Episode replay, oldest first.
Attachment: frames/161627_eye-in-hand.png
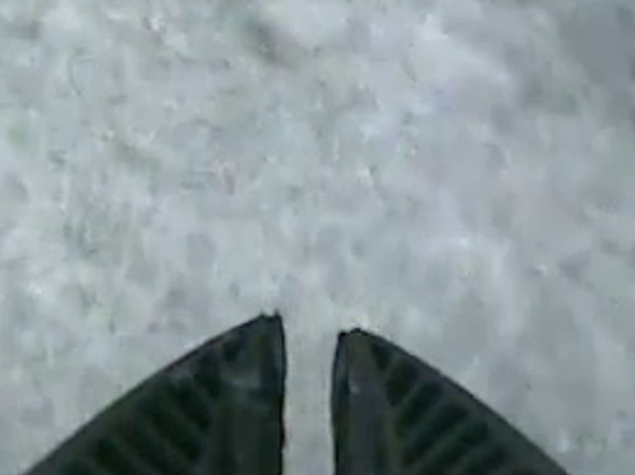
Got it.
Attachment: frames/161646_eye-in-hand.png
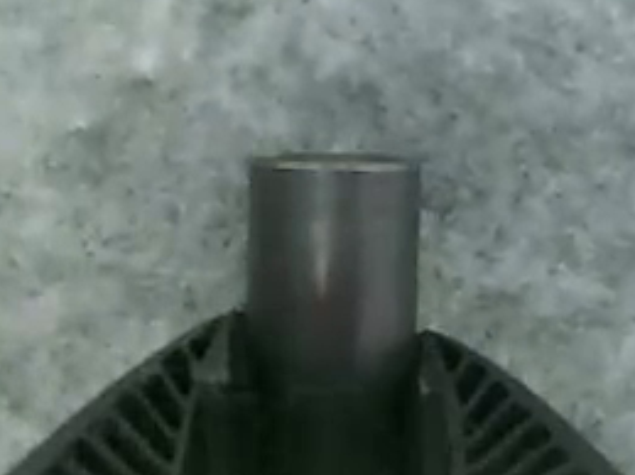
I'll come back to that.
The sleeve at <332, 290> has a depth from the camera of 12.1 cm.
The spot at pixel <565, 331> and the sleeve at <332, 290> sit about 3.6 cm from each other.
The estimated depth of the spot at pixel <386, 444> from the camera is 12.5 cm.
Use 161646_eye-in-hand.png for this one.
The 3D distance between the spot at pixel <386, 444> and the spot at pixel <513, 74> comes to 5.0 cm.
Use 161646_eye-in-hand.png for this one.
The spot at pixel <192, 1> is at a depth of 14.2 cm.
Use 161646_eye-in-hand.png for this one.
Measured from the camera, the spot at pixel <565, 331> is 13.9 cm away.
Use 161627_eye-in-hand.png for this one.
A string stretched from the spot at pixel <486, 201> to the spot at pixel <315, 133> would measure 3.0 cm.
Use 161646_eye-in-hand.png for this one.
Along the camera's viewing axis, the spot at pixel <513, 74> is 14.1 cm out.
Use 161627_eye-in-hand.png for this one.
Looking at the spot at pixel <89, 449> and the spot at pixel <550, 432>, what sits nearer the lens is the spot at pixel <89, 449>.
